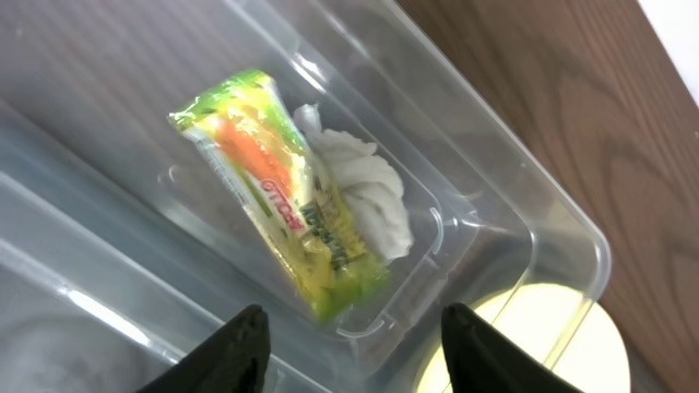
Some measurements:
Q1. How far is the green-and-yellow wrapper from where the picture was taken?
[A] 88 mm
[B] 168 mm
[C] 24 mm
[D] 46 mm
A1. B

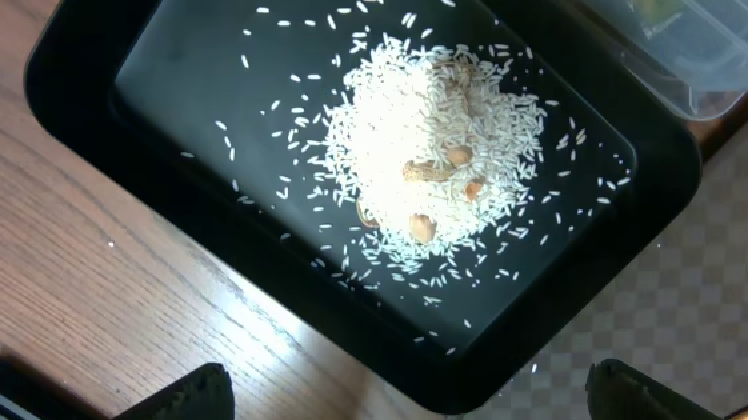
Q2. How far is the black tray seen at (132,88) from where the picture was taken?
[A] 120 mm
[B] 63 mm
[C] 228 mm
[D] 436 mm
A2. C

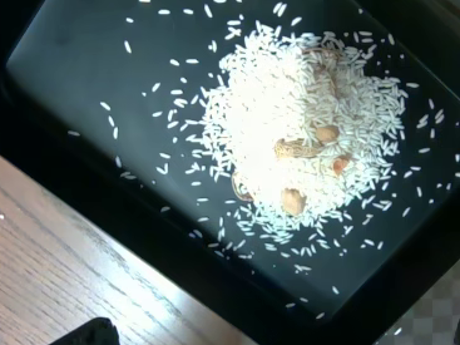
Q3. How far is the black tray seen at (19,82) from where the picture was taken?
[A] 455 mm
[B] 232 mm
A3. B

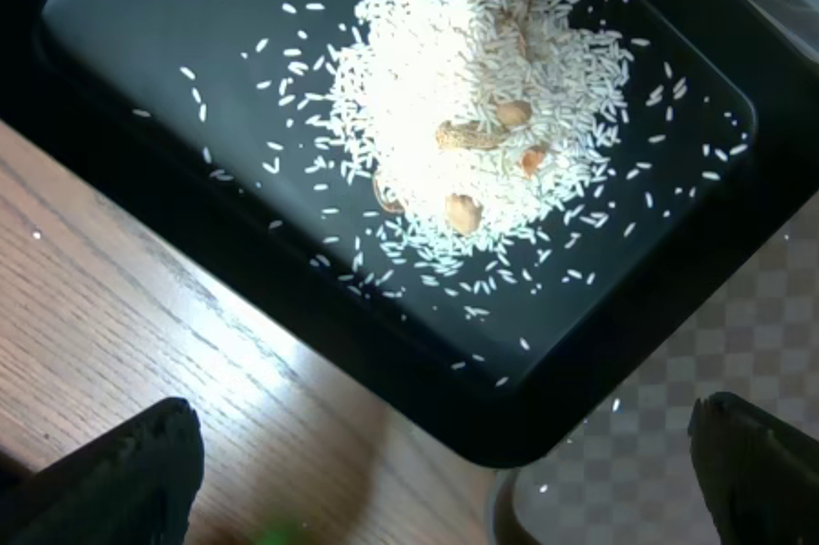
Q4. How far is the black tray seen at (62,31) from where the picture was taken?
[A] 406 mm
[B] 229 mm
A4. B

